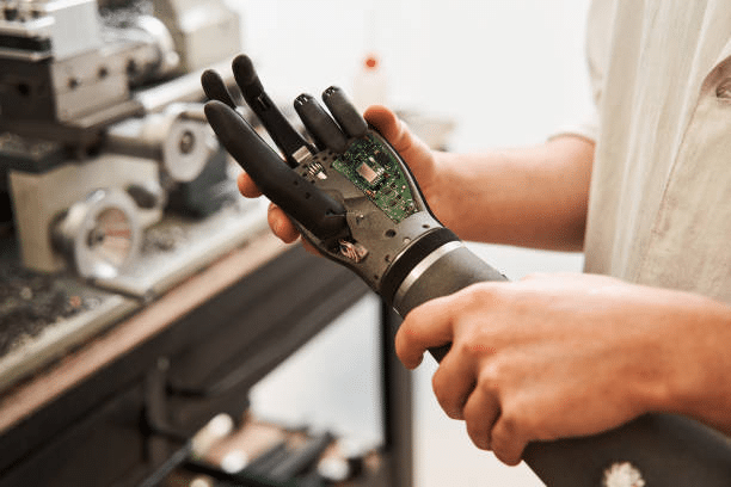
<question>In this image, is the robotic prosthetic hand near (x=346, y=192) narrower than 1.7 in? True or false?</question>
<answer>false</answer>
